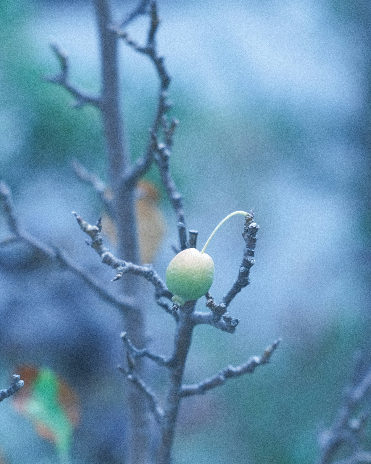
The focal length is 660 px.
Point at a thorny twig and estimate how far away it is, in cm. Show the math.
Pixel: (121, 263)
Edges: (73, 213), (170, 299)
Apparent span = sqrt((170 - 73)^2 + (299 - 213)^2) = 130 px
Actual span: about 4.4 cm
Distance from the camera = focal length * actual span / apparent span = 660 * 4.4 / 130 = 22.3 cm
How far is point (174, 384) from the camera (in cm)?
25.5
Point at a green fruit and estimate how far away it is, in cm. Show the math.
Pixel: (189, 275)
Edges: (176, 304), (200, 252)
Apparent span = sqrt((200 - 176)^2 + (304 - 252)^2) = 57 px
Actual span: about 1.8 cm
Distance from the camera = focal length * actual span / apparent span = 660 * 1.8 / 57 = 20.8 cm
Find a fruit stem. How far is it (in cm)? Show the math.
Pixel: (220, 224)
Edges: (201, 250), (244, 211)
Apparent span = sqrt((244 - 201)^2 + (250 - 211)^2) = 58 px
Actual span: about 1.9 cm
Distance from the camera = focal length * actual span / apparent span = 660 * 1.9 / 58 = 21.6 cm
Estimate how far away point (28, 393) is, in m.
0.380
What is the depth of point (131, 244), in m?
0.382
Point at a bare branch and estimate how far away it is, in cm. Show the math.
Pixel: (230, 372)
Edges: (181, 395), (280, 340)
Apparent span = sqrt((280 - 181)^2 + (395 - 340)^2) = 113 px
Actual span: about 4.4 cm
Distance from the camera = focal length * actual span / apparent span = 660 * 4.4 / 113 = 25.7 cm
